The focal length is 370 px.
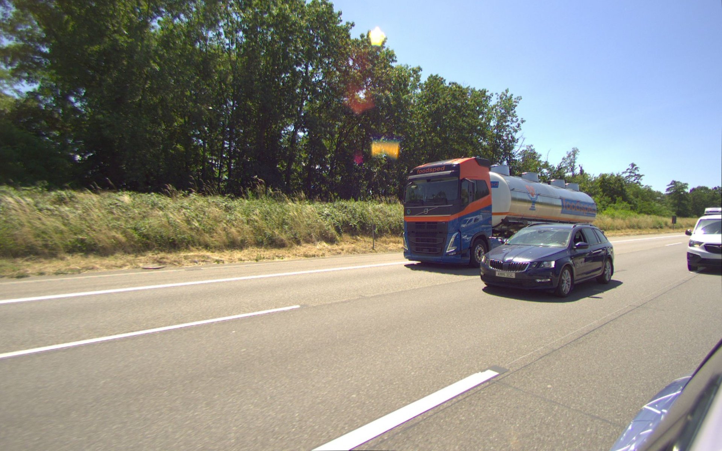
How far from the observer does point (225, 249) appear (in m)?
14.4

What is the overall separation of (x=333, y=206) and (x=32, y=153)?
14833 millimetres

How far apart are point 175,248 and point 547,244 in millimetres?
11920

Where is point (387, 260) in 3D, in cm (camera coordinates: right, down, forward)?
(123, 146, 1449)

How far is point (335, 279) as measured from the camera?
961cm

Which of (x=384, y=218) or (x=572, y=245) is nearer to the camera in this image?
(x=572, y=245)

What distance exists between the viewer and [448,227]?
483 inches

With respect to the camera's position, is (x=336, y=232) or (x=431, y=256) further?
(x=336, y=232)

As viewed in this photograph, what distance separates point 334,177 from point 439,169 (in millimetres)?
27932

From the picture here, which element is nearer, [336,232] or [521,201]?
[521,201]

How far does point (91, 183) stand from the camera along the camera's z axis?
22913mm

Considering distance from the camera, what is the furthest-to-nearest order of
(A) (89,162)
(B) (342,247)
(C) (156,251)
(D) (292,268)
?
(A) (89,162) > (B) (342,247) > (C) (156,251) > (D) (292,268)

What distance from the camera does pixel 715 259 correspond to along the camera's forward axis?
37.5ft

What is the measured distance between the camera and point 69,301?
274 inches

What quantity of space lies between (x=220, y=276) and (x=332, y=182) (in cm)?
2776

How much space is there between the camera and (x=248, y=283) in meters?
8.87

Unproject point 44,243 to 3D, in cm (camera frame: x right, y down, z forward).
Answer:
(-942, 65, 1130)

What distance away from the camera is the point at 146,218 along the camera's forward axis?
13.8 metres

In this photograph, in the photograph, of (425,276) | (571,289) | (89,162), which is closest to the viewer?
(571,289)

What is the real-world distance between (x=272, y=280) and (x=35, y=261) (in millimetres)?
7407

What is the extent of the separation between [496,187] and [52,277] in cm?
1372

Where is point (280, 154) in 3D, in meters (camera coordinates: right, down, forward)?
(-6.00, -5.06, 29.48)

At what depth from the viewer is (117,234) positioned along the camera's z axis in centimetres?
1242
